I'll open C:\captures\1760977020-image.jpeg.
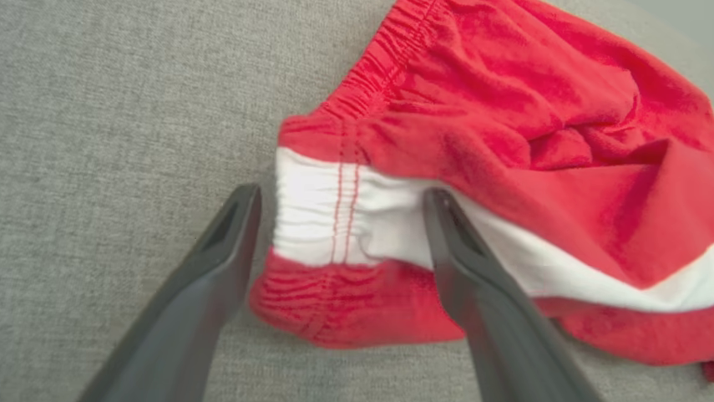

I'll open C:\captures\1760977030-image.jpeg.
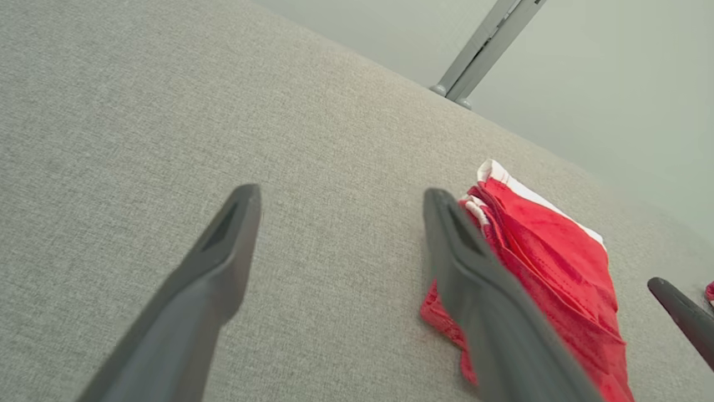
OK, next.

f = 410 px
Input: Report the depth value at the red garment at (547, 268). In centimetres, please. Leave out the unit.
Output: 29.8
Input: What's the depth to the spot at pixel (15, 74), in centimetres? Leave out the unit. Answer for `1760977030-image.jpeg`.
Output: 23.8
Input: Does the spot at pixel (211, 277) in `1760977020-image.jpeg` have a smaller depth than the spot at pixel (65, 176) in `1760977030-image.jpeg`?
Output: Yep.
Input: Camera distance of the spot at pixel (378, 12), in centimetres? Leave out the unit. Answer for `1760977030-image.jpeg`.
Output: 77.7
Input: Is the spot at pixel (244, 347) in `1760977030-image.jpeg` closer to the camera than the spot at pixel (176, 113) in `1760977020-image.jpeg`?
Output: Nope.
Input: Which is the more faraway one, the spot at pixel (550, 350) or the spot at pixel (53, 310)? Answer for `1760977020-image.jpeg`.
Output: spot at pixel (53, 310)
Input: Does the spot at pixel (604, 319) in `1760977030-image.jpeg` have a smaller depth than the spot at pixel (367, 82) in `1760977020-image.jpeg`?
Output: Nope.
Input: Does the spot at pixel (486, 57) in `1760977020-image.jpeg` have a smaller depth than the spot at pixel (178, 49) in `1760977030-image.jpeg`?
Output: Yep.
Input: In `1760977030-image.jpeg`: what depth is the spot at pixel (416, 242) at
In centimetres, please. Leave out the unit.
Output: 30.6
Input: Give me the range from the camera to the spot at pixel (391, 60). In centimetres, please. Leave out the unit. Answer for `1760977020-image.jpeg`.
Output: 16.1
